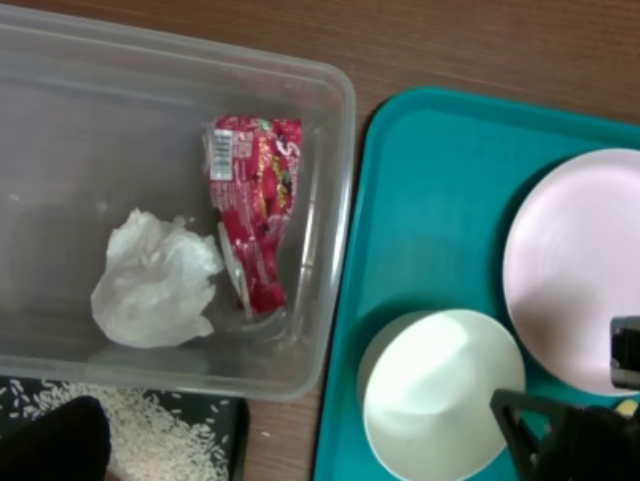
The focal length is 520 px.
Question: I need the distance between the fingertips and the red snack wrapper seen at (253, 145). Report lengths in cm. Number only.
Answer: 28.6

Question: How far ahead of the fingertips is the round pale plate seen at (618, 252), measured along the gripper's pointing direction, in cm? Number only.
Answer: 29.7

Question: To get my fingers lined up with the round pale plate seen at (618, 252), which way and how far do I move sideways, in cm? Number only. Positive means right.
Answer: +22.1

